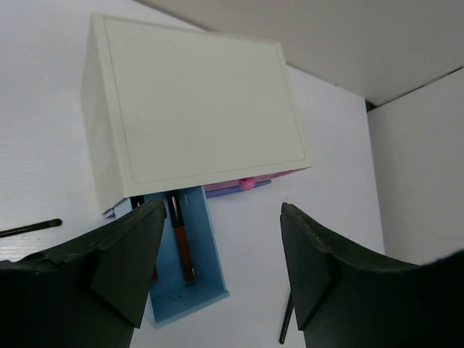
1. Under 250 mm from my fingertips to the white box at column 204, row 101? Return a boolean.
true
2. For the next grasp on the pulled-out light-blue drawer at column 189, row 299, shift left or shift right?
left
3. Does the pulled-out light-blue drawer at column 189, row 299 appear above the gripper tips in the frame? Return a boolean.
false
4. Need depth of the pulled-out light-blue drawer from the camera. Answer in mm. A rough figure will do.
270
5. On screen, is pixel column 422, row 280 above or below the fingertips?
below
